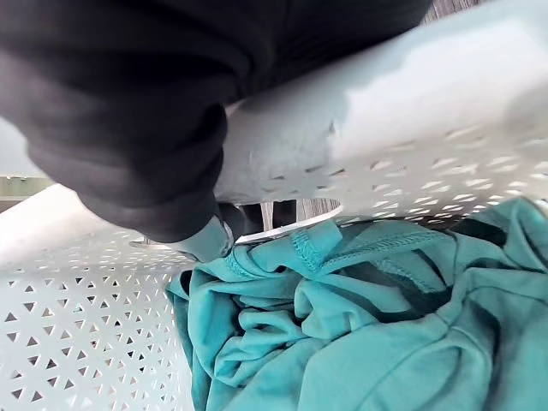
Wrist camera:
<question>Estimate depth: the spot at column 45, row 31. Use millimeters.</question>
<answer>30 mm</answer>
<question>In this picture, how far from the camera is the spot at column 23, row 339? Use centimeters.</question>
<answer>14.4 cm</answer>
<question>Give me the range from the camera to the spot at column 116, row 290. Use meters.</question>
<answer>0.193 m</answer>
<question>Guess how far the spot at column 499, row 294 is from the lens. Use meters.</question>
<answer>0.107 m</answer>
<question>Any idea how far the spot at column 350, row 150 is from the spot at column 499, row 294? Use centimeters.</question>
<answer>10.2 cm</answer>
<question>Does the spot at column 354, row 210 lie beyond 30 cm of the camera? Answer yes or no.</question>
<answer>no</answer>
